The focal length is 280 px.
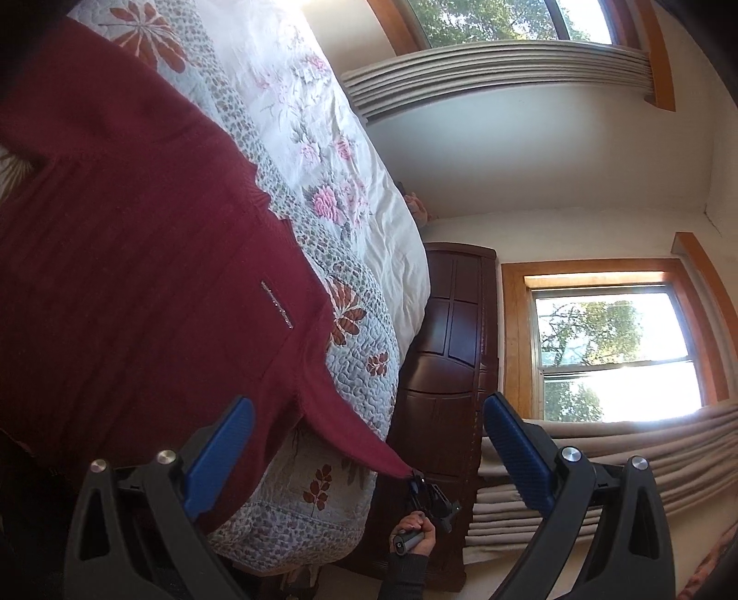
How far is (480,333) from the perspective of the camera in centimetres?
131.7

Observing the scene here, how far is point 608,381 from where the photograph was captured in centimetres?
101.6

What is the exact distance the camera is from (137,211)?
186 mm

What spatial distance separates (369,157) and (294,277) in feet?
3.096

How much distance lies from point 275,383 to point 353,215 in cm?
72.3

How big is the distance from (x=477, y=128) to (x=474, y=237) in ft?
2.565

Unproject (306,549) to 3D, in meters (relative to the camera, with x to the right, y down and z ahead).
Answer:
(-0.132, 0.491, 0.428)

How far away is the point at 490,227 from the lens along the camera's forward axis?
1878 millimetres

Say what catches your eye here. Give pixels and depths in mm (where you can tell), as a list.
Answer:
- dark red sweater (139, 286): 191 mm
- window (614, 351)
- floral quilt (365, 365): 649 mm
- dark wooden panel (448, 351): 1275 mm

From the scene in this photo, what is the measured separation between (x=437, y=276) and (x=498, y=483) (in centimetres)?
110.9

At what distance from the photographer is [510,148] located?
1.485m

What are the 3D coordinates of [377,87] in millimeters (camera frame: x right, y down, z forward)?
(50, -1346, 1290)

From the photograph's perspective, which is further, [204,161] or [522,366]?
[522,366]

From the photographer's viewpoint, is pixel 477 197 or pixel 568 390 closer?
pixel 568 390

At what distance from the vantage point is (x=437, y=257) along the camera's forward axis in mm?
1659

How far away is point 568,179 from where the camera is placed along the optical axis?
150.0 centimetres

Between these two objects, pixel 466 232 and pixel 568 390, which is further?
pixel 466 232

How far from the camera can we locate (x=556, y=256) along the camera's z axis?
1481mm
